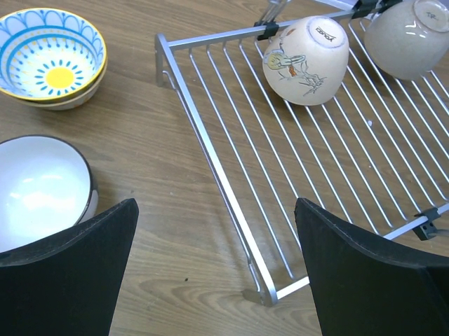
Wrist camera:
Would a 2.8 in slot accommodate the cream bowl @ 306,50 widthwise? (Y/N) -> N
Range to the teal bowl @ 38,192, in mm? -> 287 mm
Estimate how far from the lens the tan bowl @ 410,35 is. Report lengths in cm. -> 36.3 cm
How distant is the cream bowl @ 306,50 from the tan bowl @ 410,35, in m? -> 0.168 m
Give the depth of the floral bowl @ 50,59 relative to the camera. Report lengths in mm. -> 337 mm
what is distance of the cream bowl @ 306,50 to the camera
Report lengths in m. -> 0.312 m
